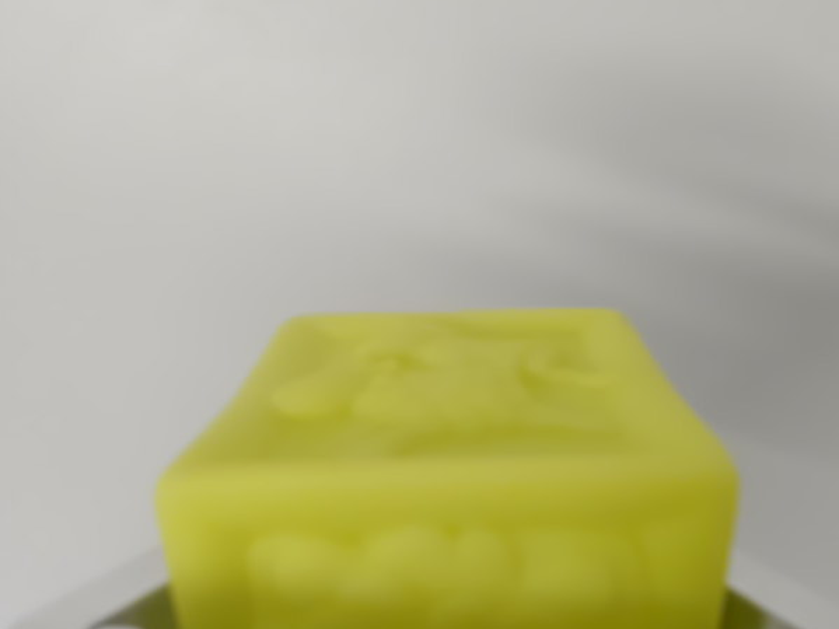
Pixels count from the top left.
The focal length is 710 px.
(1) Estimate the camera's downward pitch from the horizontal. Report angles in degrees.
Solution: 74
